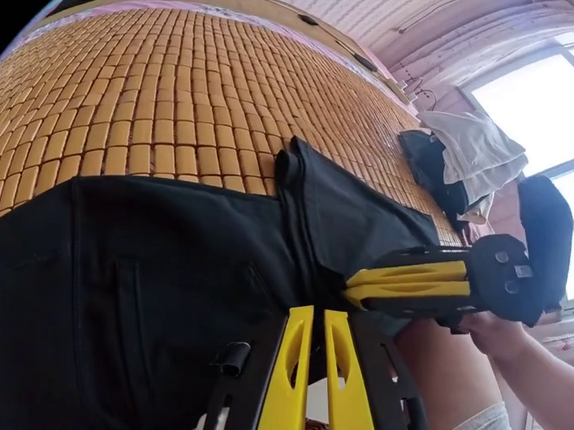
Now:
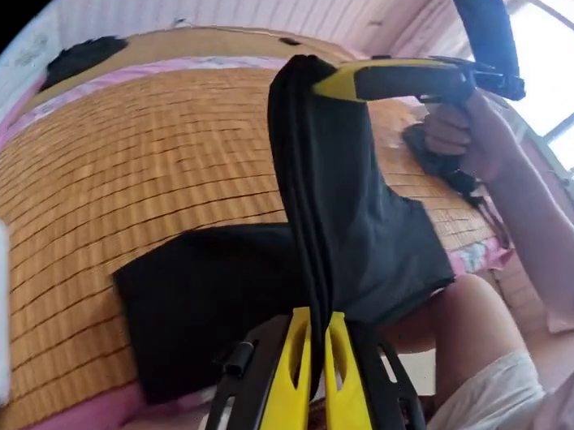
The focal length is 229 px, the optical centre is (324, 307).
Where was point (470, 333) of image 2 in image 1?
[447, 378]
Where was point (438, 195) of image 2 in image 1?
[424, 209]
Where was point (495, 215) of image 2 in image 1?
[475, 244]
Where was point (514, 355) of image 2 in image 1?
[494, 409]
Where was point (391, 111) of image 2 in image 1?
[391, 112]
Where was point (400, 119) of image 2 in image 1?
[399, 123]
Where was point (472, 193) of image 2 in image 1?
[458, 216]
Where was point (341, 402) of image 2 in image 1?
moved
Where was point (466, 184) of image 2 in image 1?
[455, 206]
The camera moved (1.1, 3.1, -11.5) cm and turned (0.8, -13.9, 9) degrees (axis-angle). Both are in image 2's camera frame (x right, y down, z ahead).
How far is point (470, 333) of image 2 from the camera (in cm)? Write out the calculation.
Same point in image 1: (447, 378)
Lens distortion: too large to triangulate
Depth by eye ≈ 39.3 cm
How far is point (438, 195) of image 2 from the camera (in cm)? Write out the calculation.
Same point in image 1: (424, 209)
Lens distortion: too large to triangulate
Depth by eye ≈ 60.0 cm
